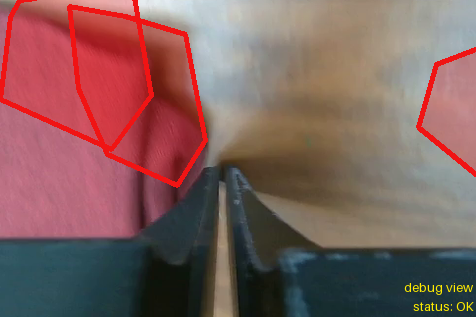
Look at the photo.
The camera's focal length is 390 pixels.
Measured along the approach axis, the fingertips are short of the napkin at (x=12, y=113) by 0.03 m.
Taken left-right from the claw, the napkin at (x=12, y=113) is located 0.09 m left.
